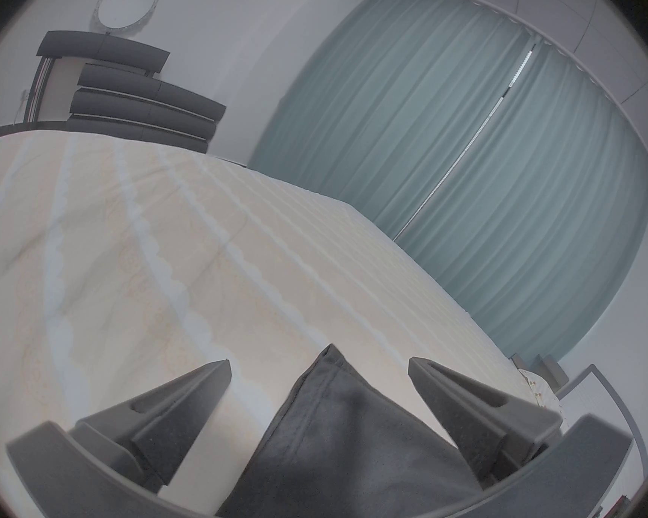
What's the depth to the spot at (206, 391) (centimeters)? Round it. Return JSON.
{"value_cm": 6}
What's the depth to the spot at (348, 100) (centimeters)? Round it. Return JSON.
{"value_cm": 133}
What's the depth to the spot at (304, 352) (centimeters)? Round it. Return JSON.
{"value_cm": 14}
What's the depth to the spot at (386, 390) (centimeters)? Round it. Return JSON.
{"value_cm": 15}
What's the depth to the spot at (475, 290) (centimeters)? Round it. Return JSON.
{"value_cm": 111}
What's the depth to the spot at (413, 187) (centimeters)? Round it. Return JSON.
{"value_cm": 122}
